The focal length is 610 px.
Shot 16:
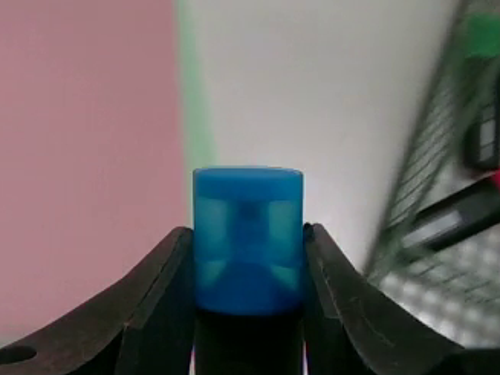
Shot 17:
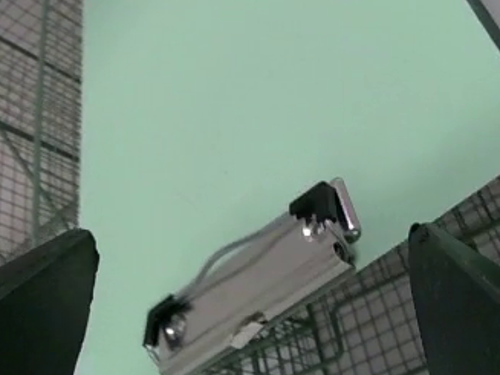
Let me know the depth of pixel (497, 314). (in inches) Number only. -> 3.5
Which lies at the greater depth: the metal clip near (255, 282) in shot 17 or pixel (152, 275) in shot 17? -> pixel (152, 275) in shot 17
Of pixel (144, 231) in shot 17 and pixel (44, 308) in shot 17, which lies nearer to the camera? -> pixel (44, 308) in shot 17
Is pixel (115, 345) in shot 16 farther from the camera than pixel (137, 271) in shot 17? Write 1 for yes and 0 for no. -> 0
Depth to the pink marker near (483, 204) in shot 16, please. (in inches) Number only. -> 13.3
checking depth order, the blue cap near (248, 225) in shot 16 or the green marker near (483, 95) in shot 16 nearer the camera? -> blue cap
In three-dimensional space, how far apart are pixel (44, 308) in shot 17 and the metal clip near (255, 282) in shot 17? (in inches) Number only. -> 3.5
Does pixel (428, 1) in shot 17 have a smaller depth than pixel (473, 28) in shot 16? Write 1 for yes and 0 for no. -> 1
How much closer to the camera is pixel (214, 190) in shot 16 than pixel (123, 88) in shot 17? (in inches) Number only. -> 7.6
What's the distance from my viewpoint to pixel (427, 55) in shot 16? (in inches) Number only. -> 15.6
